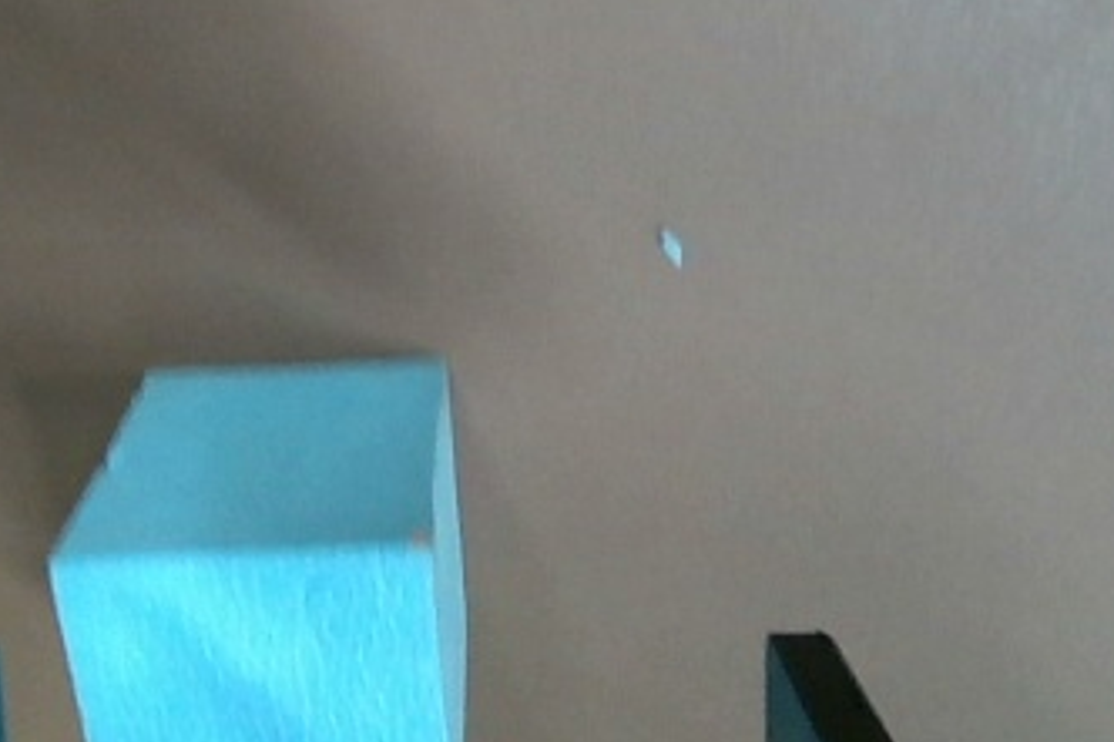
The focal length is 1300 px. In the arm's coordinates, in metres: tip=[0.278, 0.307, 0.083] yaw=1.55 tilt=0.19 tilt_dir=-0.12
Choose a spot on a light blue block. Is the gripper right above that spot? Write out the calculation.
Light blue block: pixel (253, 565)
Spot straight below the gripper: (402, 521)
Offset right in the image ≈ -0.021 m
Offset up in the image ≈ -0.001 m
Image right, in the arm's axes = (cos(yaw), sin(yaw)) = (cos(1.55), sin(1.55)) = (0.021, 1.000)
Image up, in the arm's axes = (-sin(yaw), cos(yaw)) = (-1.000, 0.021)
Move = offset right × image right + offset up × image up = -0.021 × (0.021, 1.000) + (-0.001) × (-1.000, 0.021) = (0.001, -0.021) m
New position = tip + move = (0.278, 0.307) + (0.001, -0.021) = (0.279, 0.286) m
Distance to move = √(0.001² + (-0.021)²) = 0.021 m
Lined up (within 0.02 m)? 0.021 ≥ 0.02, so no
